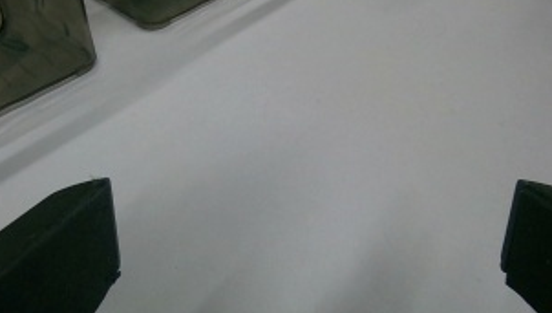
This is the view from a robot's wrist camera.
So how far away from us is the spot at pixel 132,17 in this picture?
around 21.4 cm
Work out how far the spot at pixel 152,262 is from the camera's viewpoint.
around 13.5 cm
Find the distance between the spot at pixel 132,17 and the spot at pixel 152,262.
around 14.1 cm
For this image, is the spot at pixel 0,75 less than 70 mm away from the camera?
nope
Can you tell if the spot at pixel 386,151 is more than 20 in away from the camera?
nope
